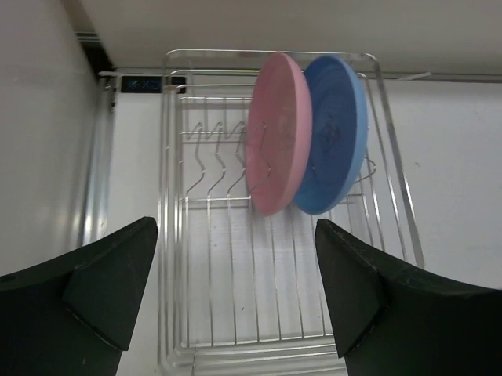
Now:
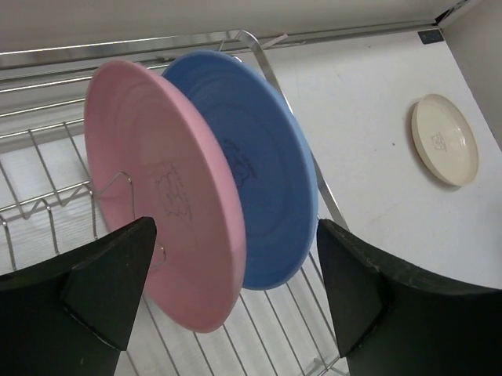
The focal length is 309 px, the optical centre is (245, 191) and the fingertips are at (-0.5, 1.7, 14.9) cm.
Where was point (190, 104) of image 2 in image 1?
[305, 83]
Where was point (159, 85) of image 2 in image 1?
[291, 68]
